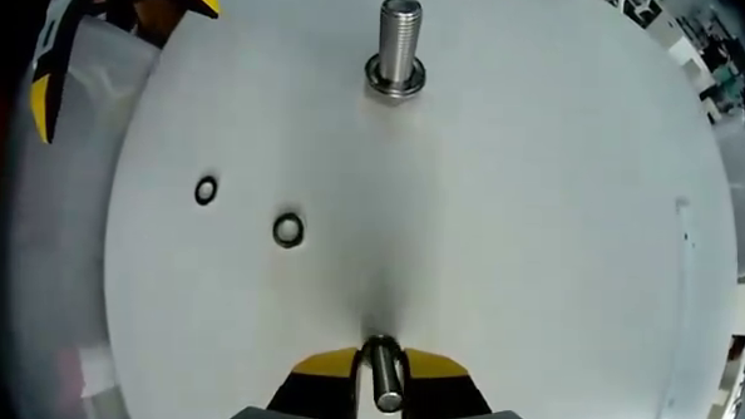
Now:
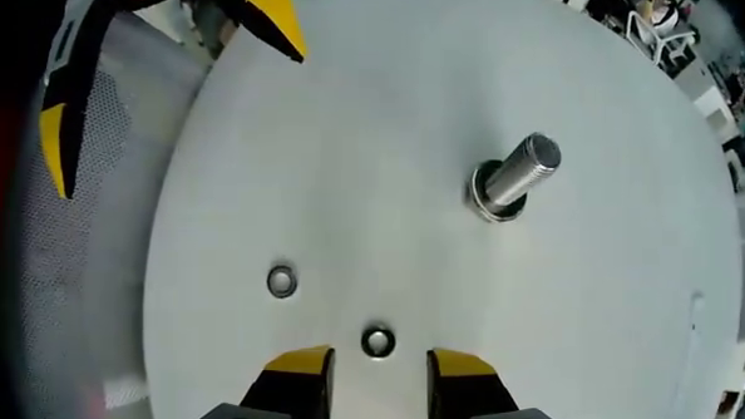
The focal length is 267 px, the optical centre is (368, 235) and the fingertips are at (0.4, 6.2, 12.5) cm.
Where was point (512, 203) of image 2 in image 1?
[408, 78]
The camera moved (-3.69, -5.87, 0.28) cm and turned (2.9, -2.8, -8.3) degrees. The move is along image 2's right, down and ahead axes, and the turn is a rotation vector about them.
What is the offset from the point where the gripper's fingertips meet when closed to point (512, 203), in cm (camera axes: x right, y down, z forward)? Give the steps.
In image 1: (408, 78)
Lens distortion: too large to triangulate
Depth by eye ≈ 13.2 cm
Right of the camera ≈ 8.0 cm
Down from the camera ≈ -1.7 cm
From the fingertips = (right, down, depth) - fingertips = (8.0, -1.7, 13.2) - (0.4, 6.2, 12.5) = (7.6, -7.9, 0.7) cm
Would the fingertips close on that exact spot? no
